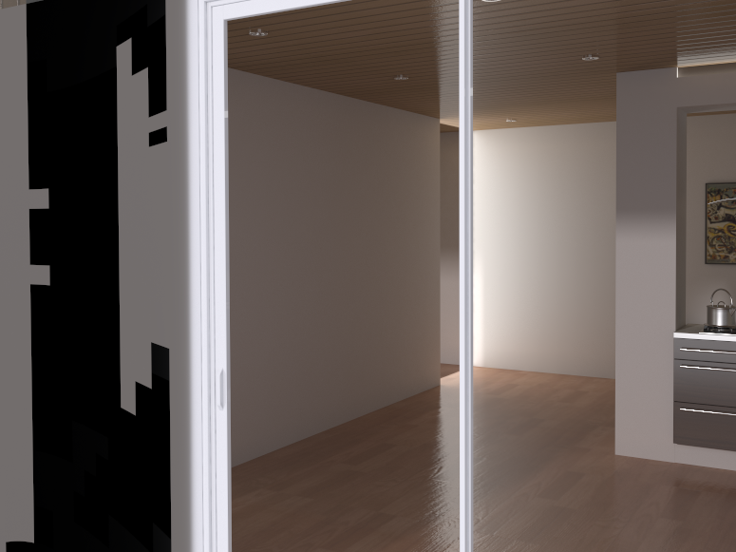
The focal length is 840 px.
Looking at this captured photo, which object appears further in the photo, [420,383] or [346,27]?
[420,383]

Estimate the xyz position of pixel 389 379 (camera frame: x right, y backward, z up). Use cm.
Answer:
(20, -771, -94)

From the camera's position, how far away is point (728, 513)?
4.90 meters

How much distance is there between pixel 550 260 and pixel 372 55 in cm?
465

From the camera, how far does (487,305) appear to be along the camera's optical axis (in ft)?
31.7

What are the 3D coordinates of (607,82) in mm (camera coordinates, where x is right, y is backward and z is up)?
(1793, -6335, 1454)

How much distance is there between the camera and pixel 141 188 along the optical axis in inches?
141

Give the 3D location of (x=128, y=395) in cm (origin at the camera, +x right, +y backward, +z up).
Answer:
(-105, -368, -52)

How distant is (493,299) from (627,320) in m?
3.63

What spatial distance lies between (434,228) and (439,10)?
442 cm

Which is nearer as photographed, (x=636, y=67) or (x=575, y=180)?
(x=636, y=67)

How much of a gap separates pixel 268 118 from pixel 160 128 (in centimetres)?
253

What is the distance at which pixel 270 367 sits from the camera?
6088 mm

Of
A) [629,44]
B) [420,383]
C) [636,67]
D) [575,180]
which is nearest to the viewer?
[629,44]

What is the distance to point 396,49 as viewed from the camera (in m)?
5.05

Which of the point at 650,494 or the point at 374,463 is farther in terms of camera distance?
the point at 374,463

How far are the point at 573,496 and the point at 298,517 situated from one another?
168 centimetres

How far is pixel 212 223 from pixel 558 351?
6541 millimetres

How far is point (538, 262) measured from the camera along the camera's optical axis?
368 inches

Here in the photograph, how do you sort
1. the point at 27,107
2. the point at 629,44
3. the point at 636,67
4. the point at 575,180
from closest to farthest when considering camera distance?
1. the point at 27,107
2. the point at 629,44
3. the point at 636,67
4. the point at 575,180

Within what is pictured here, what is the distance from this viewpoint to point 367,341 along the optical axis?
732 centimetres

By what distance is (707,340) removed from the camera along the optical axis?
5.69 m

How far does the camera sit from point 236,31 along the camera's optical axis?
452 cm
